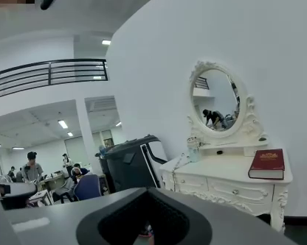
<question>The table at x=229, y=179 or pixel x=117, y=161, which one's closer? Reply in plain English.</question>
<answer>Looking at pixel x=117, y=161 and the table at x=229, y=179, the camera sits closer to the table at x=229, y=179.</answer>
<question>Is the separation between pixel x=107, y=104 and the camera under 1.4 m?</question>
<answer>No.</answer>
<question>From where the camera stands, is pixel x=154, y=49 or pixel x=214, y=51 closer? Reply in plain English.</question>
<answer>Between pixel x=154, y=49 and pixel x=214, y=51, the lens is nearest to pixel x=214, y=51.</answer>
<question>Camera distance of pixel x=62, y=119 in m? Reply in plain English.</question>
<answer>Pixel x=62, y=119 lies at roughly 3.09 m from the camera.</answer>
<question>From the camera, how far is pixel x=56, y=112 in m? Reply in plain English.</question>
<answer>The depth of pixel x=56, y=112 is 2.50 m.</answer>
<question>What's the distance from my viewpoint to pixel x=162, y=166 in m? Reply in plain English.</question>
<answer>The estimated depth of pixel x=162, y=166 from the camera is 1.02 m.</answer>
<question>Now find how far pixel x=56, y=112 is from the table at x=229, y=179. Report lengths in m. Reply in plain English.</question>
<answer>Measured point to point, the table at x=229, y=179 and pixel x=56, y=112 are 3.73 m apart.</answer>
